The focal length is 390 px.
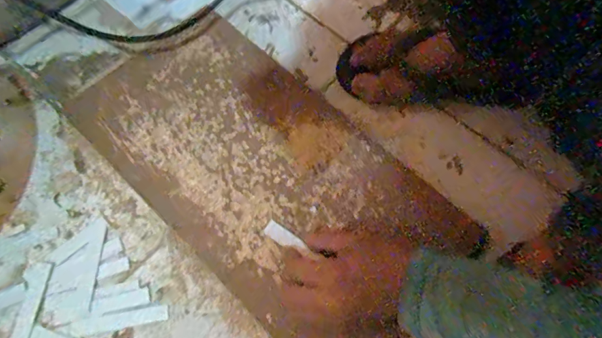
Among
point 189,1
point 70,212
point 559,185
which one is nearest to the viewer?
point 559,185

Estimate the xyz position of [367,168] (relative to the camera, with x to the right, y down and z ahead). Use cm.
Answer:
(6.9, 0.0, 39.7)

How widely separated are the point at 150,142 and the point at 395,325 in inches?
11.85

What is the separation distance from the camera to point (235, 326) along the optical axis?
36.2 centimetres

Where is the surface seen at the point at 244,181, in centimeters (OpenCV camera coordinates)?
(-5.6, 1.3, 39.6)

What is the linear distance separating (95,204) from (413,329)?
0.331 meters

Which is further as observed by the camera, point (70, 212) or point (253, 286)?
point (70, 212)

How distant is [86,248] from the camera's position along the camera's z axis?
1.264 feet

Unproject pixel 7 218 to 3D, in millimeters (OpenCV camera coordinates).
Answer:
(-291, 49, 400)

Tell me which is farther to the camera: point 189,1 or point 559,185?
point 189,1

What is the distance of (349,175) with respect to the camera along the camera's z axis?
39.5 centimetres

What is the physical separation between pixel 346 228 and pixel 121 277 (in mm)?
218

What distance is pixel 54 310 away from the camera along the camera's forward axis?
1.186 ft

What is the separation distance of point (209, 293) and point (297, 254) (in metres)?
0.091

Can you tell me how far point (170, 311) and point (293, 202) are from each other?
0.495ft

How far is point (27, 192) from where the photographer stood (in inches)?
16.11

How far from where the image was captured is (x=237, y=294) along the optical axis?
0.368m

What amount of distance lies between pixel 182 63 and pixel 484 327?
40.1 cm

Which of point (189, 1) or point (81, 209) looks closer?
point (81, 209)

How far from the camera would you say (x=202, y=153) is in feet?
1.338

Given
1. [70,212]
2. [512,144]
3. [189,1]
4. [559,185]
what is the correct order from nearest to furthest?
[559,185]
[512,144]
[70,212]
[189,1]

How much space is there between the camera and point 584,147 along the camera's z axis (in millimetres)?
324

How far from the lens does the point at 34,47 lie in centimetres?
47.7
